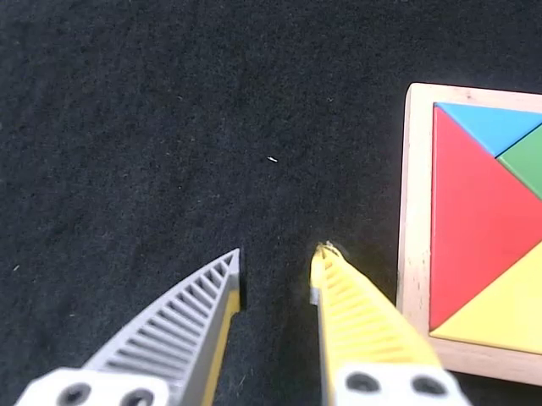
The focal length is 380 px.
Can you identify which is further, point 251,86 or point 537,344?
point 251,86

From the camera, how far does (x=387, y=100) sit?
17.8 cm

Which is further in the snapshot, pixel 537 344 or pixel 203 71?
pixel 203 71

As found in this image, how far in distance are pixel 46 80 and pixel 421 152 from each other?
0.18m

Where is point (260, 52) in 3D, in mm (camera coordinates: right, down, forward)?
(-1, -73, 192)

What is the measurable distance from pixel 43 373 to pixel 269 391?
87 millimetres

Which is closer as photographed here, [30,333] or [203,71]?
[30,333]

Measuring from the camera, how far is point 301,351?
0.14 meters

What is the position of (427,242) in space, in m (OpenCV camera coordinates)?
(0.064, 0.017, 0.149)

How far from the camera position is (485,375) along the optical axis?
13.2 cm

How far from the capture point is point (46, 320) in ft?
0.51

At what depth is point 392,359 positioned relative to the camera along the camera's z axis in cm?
8.6

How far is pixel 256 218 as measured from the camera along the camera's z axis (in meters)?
0.16

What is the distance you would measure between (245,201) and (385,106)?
0.257ft

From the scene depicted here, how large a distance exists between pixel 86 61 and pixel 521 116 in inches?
8.10

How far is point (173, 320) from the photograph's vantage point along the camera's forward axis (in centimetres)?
9.7

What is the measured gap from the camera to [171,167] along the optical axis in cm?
17.4
